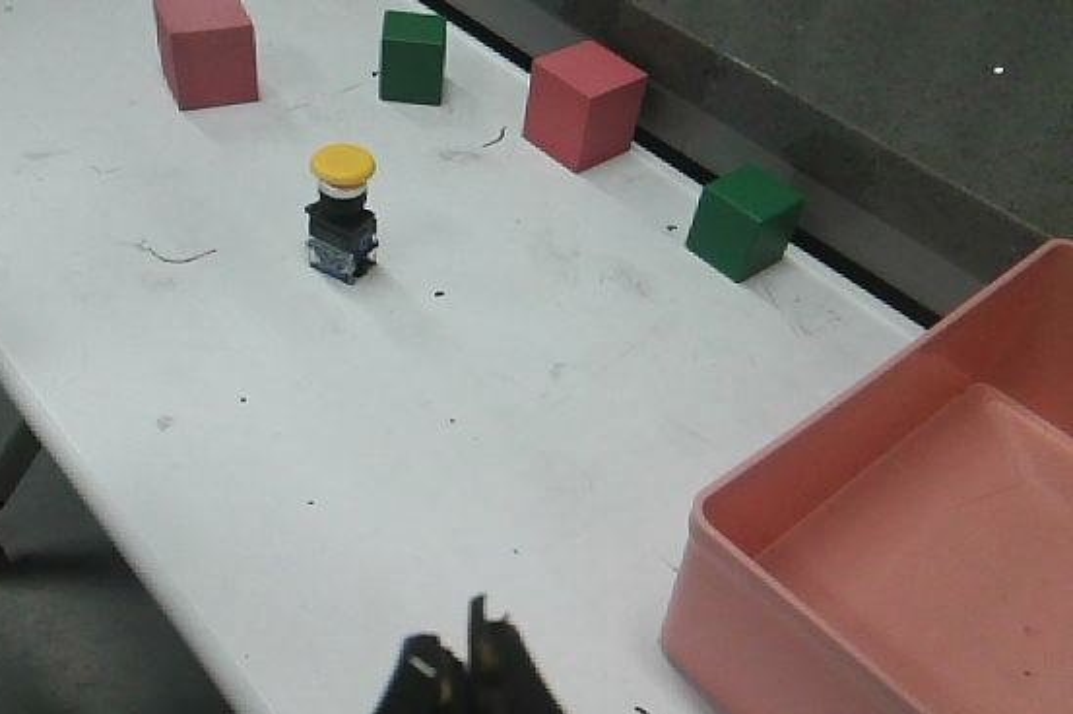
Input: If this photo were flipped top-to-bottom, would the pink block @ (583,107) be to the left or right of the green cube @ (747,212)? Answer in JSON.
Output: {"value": "left"}
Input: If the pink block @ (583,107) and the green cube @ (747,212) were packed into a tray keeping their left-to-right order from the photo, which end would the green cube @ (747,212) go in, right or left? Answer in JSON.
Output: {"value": "right"}
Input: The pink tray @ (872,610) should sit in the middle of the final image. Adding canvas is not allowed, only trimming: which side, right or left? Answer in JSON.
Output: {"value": "left"}
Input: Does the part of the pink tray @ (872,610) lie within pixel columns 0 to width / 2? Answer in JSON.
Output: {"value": "no"}
